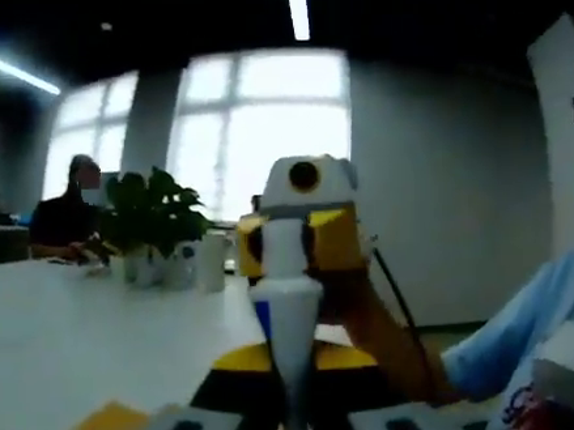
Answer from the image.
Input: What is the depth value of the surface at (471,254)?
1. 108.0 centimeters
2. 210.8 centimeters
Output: 2.
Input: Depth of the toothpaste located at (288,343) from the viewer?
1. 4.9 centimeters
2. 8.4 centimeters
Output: 2.
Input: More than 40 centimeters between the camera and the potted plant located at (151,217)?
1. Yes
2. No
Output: 1.
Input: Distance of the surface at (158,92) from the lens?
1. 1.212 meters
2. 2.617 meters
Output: 2.
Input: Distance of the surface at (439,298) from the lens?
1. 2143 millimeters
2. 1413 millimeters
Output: 1.
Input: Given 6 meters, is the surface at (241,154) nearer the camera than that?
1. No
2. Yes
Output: 2.
